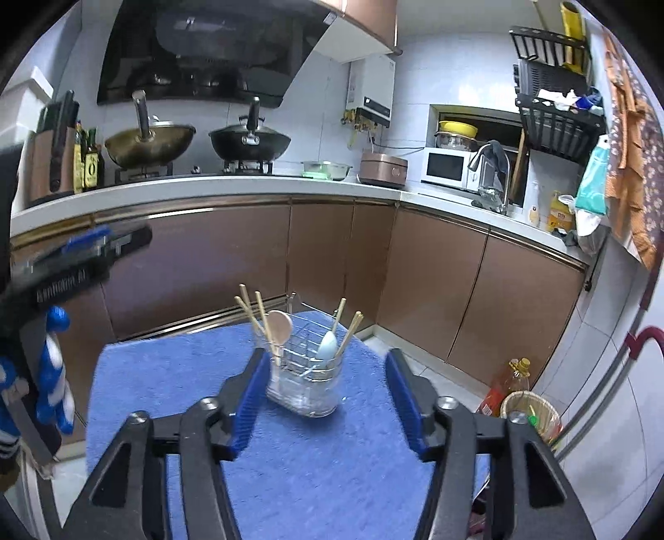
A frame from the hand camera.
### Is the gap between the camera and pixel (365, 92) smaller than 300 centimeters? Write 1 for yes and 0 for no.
1

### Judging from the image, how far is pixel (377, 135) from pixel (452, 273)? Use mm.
Roughly 1232 millimeters.

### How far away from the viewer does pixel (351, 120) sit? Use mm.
I'd say 1377 millimeters.

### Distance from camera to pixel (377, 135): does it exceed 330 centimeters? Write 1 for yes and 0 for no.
0

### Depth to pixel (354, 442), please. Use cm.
The depth is 34.2 centimeters.

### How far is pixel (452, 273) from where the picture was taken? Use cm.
Somewhere near 100.6 centimeters.

